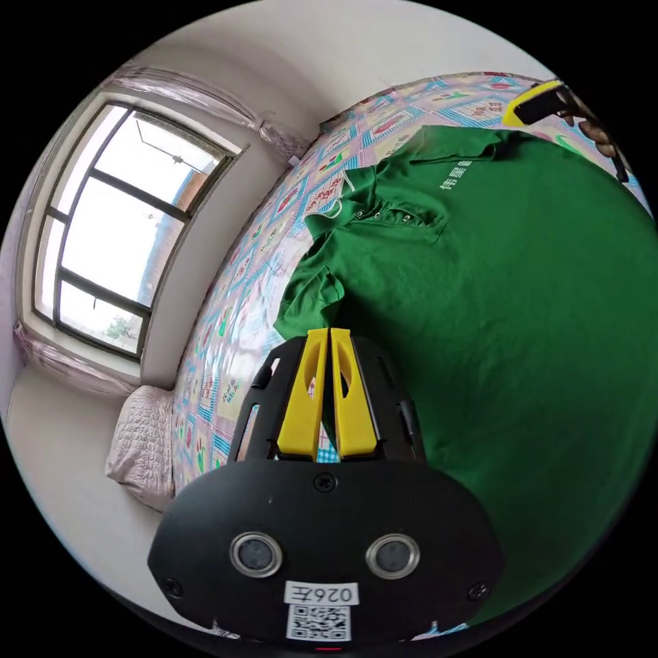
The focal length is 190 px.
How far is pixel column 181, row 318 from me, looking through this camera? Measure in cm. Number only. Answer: 144.0
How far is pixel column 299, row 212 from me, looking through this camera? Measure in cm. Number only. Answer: 64.3
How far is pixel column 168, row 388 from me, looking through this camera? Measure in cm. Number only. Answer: 162.9
